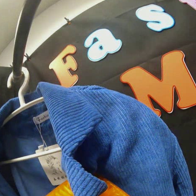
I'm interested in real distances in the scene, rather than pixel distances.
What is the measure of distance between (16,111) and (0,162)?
0.410 ft

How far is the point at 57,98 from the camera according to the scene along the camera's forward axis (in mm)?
153

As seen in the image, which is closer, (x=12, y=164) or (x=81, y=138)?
(x=81, y=138)

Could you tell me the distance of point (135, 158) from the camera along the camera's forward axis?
135 mm

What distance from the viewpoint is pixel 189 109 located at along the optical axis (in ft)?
1.867

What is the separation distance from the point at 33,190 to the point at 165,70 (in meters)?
0.739

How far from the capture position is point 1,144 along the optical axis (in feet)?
0.641

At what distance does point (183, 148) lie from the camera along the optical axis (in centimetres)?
58.1

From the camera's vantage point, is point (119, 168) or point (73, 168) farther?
point (119, 168)

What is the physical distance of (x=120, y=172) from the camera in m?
0.128

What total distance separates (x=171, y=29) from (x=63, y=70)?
76.1 cm

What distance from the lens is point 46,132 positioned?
22.0 centimetres

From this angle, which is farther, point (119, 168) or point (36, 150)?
point (36, 150)

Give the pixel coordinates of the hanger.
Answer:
[23,106]

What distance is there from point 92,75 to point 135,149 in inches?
27.22

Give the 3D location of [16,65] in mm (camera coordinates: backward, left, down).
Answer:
(-200, 140, -72)

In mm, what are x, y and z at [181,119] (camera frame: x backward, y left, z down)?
(-587, -435, 109)

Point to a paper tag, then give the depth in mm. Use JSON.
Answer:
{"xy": [52, 168], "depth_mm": 198}

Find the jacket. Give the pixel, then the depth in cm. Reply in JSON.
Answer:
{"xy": [124, 138], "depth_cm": 14.6}

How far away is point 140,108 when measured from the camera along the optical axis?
0.590 ft
